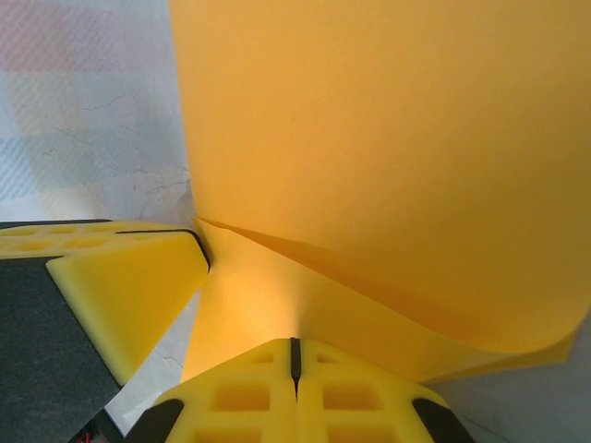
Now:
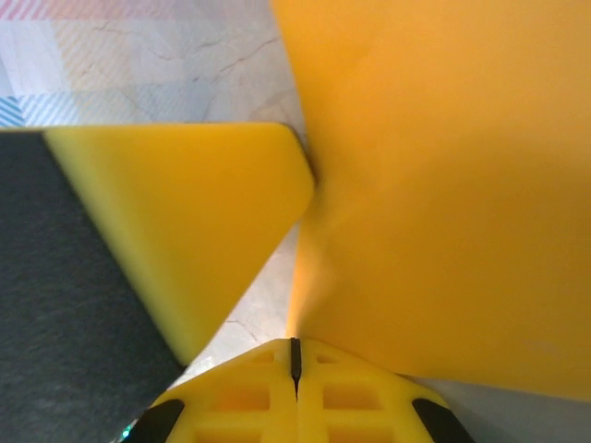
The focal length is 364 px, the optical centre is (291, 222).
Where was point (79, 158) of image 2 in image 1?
[64, 281]
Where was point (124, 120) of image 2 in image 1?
[79, 197]
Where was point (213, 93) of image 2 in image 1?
[147, 200]
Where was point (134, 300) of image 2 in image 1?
[92, 351]
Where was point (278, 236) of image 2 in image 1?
[180, 307]
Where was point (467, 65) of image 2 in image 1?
[266, 225]
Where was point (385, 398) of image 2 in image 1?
on the gripper
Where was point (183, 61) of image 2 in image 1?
[126, 174]
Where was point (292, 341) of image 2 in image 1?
on the gripper
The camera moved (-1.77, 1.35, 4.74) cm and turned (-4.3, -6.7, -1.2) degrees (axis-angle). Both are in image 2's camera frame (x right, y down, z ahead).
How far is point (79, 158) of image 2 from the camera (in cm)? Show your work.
Same point in image 1: (64, 281)
Lens distortion: small
With the camera's turn undone = (64, 281) rotated by (4.3, 6.7, 1.2) degrees = (120, 246)
Parallax in y = 246 − 158 = 88 px
Pixels from centre = 246 − 222 = 24 px
Depth = (focal length × move down − pixels from centre × move ahead) / parallax = (364 × 1.35 − 24 × 4.74) / 88 = (491.4 − 113.76) / 88 = 377.64 / 88 = 4.3 cm
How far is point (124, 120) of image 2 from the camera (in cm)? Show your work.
Same point in image 1: (79, 197)
Lens distortion: small
With the camera's turn undone = (79, 197) rotated by (4.3, 6.7, 1.2) degrees = (132, 168)
Parallax in y = 168 − 120 = 48 px
Pixels from centre = 168 − 222 = -54 px
Depth = (focal length × move down − pixels from centre × move ahead) / parallax = (364 × 1.35 − (-54) × 4.74) / 48 = (491.4 − (-255.96)) / 48 = 747.36 / 48 = 15.6 cm
